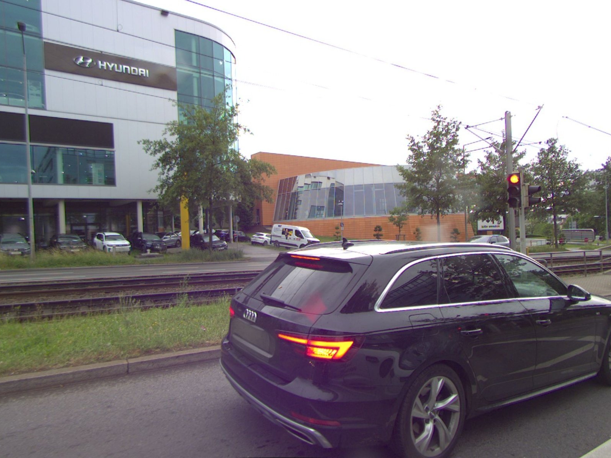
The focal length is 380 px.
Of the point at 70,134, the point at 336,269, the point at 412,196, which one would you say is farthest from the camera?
the point at 412,196

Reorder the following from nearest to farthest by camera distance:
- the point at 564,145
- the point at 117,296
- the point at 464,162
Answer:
the point at 117,296, the point at 464,162, the point at 564,145

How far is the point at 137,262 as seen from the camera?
70.8ft

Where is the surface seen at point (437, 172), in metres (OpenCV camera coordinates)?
(13.29, -5.53, 39.00)

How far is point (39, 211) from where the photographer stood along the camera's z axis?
35427 millimetres

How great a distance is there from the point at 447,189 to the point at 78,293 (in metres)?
33.1

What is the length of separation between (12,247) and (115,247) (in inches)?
242

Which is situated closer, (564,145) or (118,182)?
(118,182)

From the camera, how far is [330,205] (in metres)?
78.9

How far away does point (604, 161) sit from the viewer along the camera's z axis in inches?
2524

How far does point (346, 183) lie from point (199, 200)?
3223cm

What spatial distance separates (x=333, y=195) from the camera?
7916 centimetres

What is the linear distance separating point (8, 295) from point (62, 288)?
114cm

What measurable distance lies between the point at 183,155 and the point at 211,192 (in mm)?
3211

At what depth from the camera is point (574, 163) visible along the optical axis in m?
50.3

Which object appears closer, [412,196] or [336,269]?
[336,269]

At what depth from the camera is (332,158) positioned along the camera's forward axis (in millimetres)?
74687

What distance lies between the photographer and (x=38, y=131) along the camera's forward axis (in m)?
27.9

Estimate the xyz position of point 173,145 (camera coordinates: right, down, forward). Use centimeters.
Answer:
(-855, -520, 2398)

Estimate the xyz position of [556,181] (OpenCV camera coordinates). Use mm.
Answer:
(31222, -5719, 48838)

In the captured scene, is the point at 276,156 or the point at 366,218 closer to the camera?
the point at 366,218

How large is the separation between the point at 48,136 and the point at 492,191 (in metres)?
45.0

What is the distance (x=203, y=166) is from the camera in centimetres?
2328
